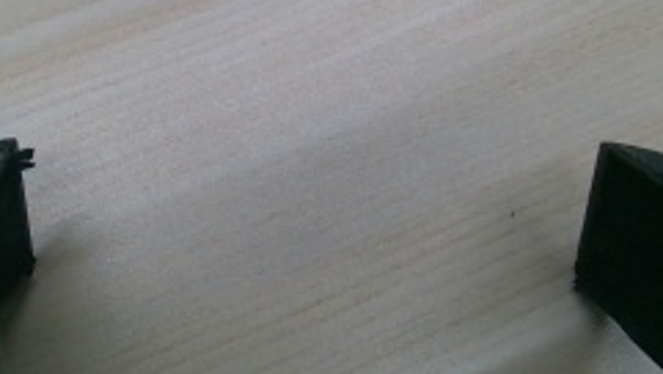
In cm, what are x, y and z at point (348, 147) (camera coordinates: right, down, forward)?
(0.3, -0.7, 11.0)

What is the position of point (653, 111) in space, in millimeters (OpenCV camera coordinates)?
(60, -15, 121)

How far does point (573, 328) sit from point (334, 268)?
3.9 centimetres

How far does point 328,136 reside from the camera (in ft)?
0.363

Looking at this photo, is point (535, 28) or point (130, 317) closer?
point (130, 317)

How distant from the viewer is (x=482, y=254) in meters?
0.106

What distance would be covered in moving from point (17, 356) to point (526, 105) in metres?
0.100

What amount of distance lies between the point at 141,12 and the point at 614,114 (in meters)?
0.094

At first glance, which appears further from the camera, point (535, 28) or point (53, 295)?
point (535, 28)

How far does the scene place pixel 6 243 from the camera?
0.257ft

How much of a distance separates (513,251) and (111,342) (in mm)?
68

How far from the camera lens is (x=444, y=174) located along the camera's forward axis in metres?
0.111

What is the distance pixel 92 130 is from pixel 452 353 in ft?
0.239

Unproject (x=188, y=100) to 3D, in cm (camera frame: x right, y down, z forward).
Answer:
(-2.7, -1.6, 11.0)

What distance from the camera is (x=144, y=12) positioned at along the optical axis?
0.383 feet

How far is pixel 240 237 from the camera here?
0.102 m

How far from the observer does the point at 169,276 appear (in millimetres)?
98

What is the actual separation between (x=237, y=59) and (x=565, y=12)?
68 millimetres

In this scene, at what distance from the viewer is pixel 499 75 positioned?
0.393 feet

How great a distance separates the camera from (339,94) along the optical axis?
114 millimetres

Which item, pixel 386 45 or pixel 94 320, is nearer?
pixel 94 320
